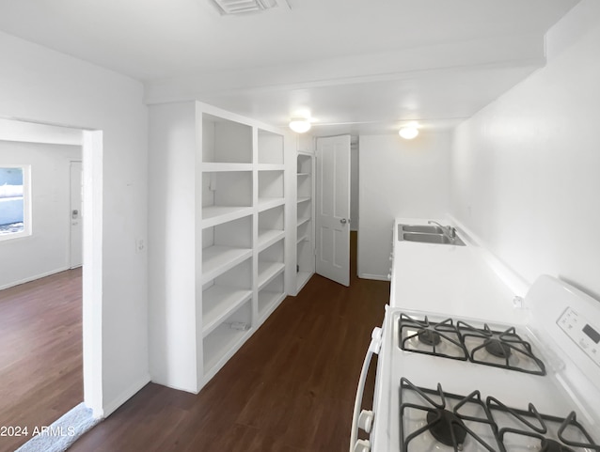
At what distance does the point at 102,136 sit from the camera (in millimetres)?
2034

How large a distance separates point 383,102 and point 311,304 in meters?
2.55

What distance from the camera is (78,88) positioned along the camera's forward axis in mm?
1870

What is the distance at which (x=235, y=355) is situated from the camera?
9.50ft

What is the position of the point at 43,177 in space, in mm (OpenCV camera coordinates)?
(-4014, -767, 5108)

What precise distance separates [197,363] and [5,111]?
6.16ft

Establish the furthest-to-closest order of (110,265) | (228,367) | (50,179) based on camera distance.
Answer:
(50,179), (228,367), (110,265)

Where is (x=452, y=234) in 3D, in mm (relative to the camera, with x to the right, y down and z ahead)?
(1579, 87, 3371)

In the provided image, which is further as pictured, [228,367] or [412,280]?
[228,367]

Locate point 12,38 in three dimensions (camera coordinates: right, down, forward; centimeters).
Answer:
(-135, -88, 153)

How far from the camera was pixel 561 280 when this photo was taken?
1.25 m

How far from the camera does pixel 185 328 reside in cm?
238

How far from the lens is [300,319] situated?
3.60 meters

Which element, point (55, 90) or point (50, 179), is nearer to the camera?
point (55, 90)

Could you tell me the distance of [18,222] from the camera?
4965 mm

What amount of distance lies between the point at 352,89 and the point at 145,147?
4.92 ft

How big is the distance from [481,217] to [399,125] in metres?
1.44

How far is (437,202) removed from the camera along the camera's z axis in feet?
15.1

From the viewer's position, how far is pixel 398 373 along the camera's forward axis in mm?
1023

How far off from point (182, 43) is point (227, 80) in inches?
17.7

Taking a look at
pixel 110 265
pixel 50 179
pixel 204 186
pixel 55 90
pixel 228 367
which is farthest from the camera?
pixel 50 179

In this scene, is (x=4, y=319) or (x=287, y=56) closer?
(x=287, y=56)

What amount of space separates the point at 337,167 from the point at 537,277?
343 centimetres
